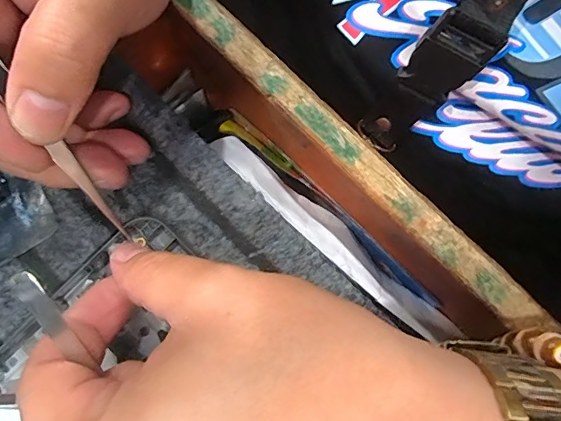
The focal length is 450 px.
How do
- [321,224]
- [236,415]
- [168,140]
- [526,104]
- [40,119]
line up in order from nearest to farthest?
[236,415] < [40,119] < [168,140] < [526,104] < [321,224]

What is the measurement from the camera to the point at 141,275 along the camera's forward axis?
158 mm

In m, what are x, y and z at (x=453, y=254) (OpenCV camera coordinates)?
(0.076, 0.019, 0.205)

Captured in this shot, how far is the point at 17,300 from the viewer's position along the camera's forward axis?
7.53 inches

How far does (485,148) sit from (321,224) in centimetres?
10.6

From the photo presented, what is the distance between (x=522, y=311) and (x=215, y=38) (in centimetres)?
18.6

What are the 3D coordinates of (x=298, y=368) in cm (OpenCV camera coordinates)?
(0.4, 3.8, 11.0)

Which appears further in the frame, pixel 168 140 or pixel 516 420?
pixel 168 140

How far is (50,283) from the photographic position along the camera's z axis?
0.192m

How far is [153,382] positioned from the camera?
0.115 m

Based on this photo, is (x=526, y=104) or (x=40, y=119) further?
(x=526, y=104)

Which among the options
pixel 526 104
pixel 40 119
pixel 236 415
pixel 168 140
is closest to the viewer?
pixel 236 415

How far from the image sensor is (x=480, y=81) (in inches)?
9.42

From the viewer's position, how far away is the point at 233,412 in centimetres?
10.4

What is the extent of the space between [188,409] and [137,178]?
11.9cm

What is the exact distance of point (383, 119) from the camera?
283 mm

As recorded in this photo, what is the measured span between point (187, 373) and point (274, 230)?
0.095 meters

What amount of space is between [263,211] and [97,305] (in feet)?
0.256

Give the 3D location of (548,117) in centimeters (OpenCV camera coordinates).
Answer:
(13.0, -4.6, 22.5)

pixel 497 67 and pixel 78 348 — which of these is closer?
pixel 78 348

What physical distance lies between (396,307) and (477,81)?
0.428 ft

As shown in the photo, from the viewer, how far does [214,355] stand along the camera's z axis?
4.50 inches

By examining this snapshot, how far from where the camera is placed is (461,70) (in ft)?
0.773
